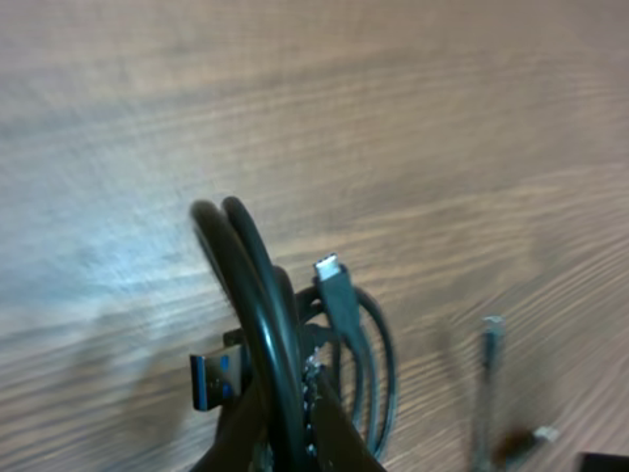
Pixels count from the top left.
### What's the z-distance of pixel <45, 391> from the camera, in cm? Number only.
16.4

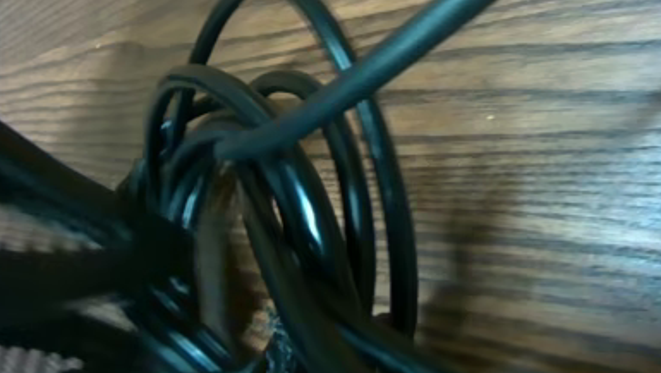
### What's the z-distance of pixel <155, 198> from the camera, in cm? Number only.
15.7

